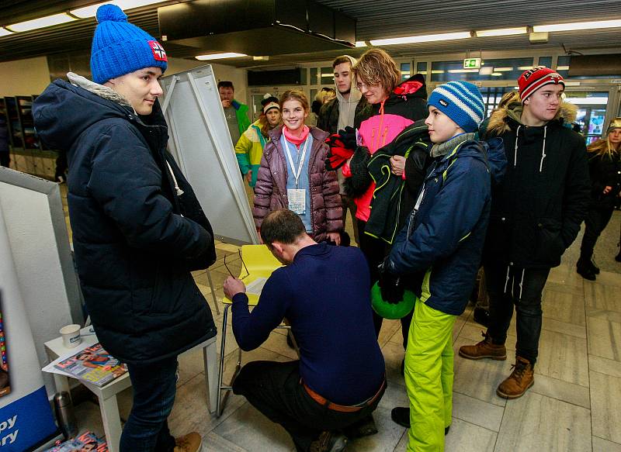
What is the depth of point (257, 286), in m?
2.029
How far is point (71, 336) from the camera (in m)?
1.756
